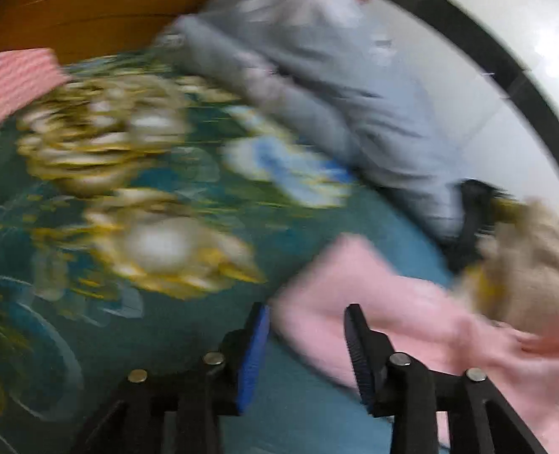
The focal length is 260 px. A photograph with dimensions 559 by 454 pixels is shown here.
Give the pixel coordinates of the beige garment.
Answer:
[539, 265]

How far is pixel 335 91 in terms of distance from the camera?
322 millimetres

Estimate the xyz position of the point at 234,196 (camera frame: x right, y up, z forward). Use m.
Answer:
(-0.040, 0.027, 0.226)

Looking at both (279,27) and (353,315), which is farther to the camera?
(279,27)

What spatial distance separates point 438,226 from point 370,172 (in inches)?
5.24

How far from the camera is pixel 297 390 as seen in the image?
138mm

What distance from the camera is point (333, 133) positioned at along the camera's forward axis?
33.8cm

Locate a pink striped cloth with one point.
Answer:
(0, 84)

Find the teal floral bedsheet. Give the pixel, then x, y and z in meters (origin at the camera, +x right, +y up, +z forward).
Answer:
(131, 206), at (-0.110, 0.016, 0.169)

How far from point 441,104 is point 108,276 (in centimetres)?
172.1

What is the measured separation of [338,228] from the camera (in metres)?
0.265

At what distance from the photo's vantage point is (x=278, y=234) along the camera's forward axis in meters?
0.221

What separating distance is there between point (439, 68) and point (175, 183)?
1.650 metres

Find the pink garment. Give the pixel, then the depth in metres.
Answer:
(405, 324), 0.177 metres

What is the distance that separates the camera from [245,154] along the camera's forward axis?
0.890ft

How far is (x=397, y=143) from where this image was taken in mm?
326

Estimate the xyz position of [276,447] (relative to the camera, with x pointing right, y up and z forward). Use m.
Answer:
(-0.005, -0.124, 0.108)

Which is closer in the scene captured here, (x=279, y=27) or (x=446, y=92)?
(x=279, y=27)

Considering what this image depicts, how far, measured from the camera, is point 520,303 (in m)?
0.244

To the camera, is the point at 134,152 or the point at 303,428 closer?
the point at 303,428

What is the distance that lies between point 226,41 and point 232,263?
331 millimetres
